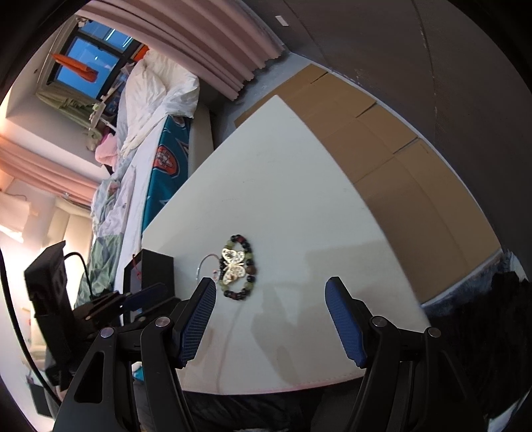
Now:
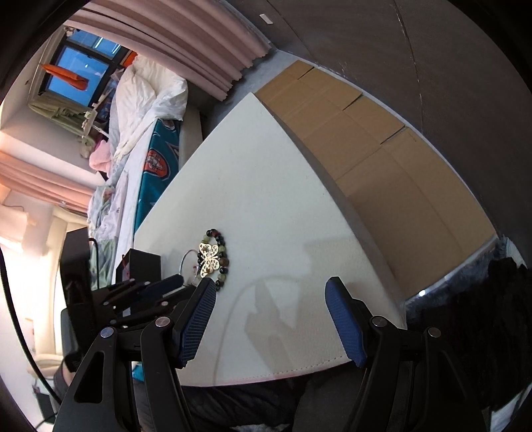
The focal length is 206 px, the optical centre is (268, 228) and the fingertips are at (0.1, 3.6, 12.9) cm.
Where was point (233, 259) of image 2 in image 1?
[261, 267]
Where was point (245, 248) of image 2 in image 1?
[275, 255]
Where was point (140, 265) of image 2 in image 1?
[152, 266]
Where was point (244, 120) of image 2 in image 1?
[269, 121]
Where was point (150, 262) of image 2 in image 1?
[161, 263]
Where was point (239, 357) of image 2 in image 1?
[249, 367]
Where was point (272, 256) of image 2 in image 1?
[305, 265]
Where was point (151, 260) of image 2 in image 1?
[163, 261]
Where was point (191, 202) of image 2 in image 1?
[210, 204]
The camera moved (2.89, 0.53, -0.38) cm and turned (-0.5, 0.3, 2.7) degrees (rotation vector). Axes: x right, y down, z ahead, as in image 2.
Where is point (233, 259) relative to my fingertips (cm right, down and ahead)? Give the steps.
Match in image 1: (261, 267)
Lens distortion: small
Without the rotation = (261, 267) rotated by (0.5, -0.3, -2.7) degrees = (262, 265)
Disparity in x = 262 - 233 = 29 px
Pixels from centre = 262 - 268 = -6 px
Depth = (focal length * move right - pixels from centre * move ahead) / disparity = (206 * 2.89 - (-6) * (-0.38)) / 29 = (595.34 - 2.28) / 29 = 593.06 / 29 = 20.5 cm
Right of the camera = (x - centre x) * depth / focal length = (233 - 268) * 20.5 / 206 = -3.5 cm
Down from the camera = (y - centre y) * depth / focal length = (259 - 228) * 20.5 / 206 = 3.1 cm
From the fingertips = (right, down, depth) - fingertips = (-3.5, 3.1, 20.5) - (0.1, 3.6, 12.9) = (-3.6, -0.5, 7.6) cm
Is that point where the fingertips would close? no
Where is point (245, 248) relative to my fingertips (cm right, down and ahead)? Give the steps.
Match in image 1: (275, 255)
Lens distortion: small
Without the rotation = (275, 255) rotated by (0.5, -0.3, -2.7) degrees = (275, 253)
Disparity in x = 275 - 245 = 30 px
Pixels from centre = 275 - 268 = 7 px
Depth = (focal length * move right - pixels from centre * move ahead) / disparity = (206 * 2.89 - 7 * (-0.38)) / 30 = (595.34 - (-2.66)) / 30 = 598 / 30 = 19.9 cm
Right of the camera = (x - centre x) * depth / focal length = (245 - 268) * 19.9 / 206 = -2.2 cm
Down from the camera = (y - centre y) * depth / focal length = (248 - 228) * 19.9 / 206 = 1.9 cm
From the fingertips = (right, down, depth) - fingertips = (-2.2, 1.9, 19.9) - (0.1, 3.6, 12.9) = (-2.3, -1.7, 7.0) cm
Is that point where the fingertips would close? no
